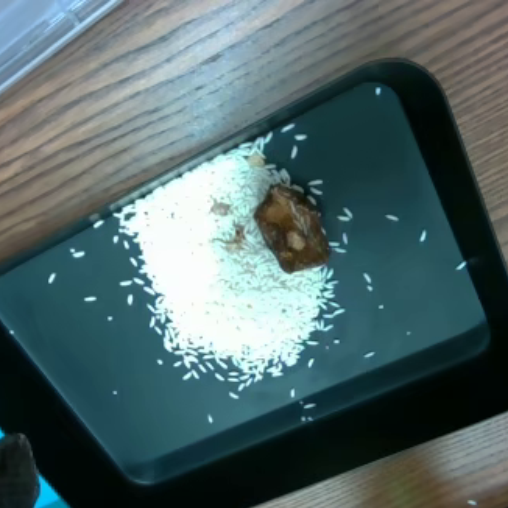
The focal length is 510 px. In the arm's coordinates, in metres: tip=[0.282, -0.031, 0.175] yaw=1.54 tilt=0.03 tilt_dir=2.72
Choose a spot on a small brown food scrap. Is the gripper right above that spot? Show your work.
Small brown food scrap: at (287, 217)
Where the gripper would land: (273, 219)
Offset right in the image ≈ 0.007 m
Offset up in the image ≈ 0.001 m
Image right, in the arm's axes = (cos(yaw), sin(yaw)) = (cos(1.54), sin(1.54)) = (0.031, 1.000)
Image up, in the arm's axes = (-sin(yaw), cos(yaw)) = (-1.000, 0.031)
Move = offset right × image right + offset up × image up = 0.007 × (0.031, 1.000) + 0.001 × (-1.000, 0.031) = (-0.001, 0.007) m
New position = tip + move = (0.282, -0.031) + (-0.001, 0.007) = (0.281, -0.024) m
Length of the move = √((-0.001)² + 0.007²) = 0.007 m
Lined up (within 0.02 m)? 0.007 < 0.02, so yes
